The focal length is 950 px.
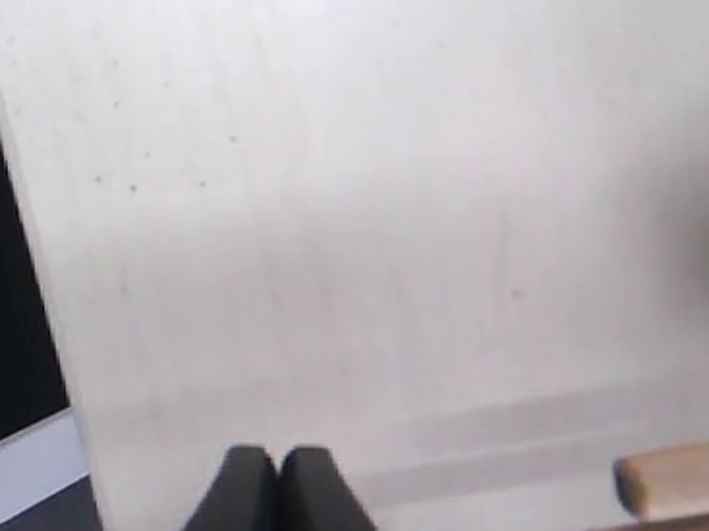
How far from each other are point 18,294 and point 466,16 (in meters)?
0.242

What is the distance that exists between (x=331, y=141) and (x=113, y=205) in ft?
0.120

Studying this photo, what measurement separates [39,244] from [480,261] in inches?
2.83

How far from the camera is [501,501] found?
16.5cm

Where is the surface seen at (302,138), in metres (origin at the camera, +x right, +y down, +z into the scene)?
(-0.008, -0.020, 0.152)

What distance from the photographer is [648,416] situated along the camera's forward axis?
165 millimetres

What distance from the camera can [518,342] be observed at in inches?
6.34

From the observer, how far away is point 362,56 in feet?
0.497

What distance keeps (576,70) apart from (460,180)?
2.5 centimetres

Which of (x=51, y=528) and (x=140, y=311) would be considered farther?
(x=51, y=528)

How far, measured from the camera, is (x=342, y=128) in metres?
0.153

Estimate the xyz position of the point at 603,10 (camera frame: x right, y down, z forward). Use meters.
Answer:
(0.038, -0.040, 0.155)

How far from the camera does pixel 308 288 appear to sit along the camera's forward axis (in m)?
0.156

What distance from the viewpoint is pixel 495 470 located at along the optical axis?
0.164 meters

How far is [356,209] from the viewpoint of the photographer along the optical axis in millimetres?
155

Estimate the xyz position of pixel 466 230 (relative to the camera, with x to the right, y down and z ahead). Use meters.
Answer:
(0.018, -0.006, 0.158)

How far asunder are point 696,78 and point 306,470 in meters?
0.093

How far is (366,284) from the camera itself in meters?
0.157

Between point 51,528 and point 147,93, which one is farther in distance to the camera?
point 51,528
